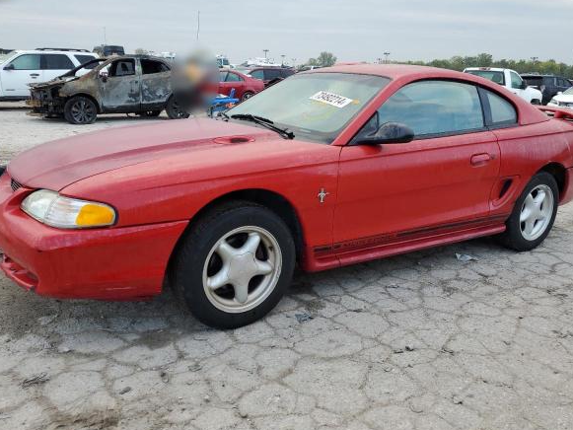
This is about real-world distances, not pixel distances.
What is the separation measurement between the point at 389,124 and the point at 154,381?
6.22 ft

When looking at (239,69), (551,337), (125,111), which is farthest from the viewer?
(239,69)

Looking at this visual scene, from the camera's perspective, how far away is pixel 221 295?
300cm

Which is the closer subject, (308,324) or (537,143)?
(308,324)

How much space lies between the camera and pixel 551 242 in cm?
467

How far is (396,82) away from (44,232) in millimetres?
2293

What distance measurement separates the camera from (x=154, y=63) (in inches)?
480

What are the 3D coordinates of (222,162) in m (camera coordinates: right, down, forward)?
(-0.33, -0.27, 2.82)

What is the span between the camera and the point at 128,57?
39.3 feet

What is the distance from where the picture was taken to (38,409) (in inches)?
88.7

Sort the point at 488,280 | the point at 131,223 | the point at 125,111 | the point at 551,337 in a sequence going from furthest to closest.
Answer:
the point at 125,111 → the point at 488,280 → the point at 551,337 → the point at 131,223

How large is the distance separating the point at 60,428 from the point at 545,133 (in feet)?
12.6

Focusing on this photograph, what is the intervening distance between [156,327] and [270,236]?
0.79 metres

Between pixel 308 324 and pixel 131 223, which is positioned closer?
pixel 131 223

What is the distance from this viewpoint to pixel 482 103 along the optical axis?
3.98 metres

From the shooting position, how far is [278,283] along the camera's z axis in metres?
3.06

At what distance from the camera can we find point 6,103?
54.9 feet

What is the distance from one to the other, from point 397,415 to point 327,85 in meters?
2.26

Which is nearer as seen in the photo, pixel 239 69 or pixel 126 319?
pixel 126 319

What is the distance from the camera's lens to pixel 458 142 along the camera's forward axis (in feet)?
12.0

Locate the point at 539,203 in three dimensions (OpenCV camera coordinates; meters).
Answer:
(2.01, -0.09, 4.36)

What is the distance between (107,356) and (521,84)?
53.5 ft

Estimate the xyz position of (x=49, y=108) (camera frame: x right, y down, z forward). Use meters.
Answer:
(-5.03, -2.25, 11.47)
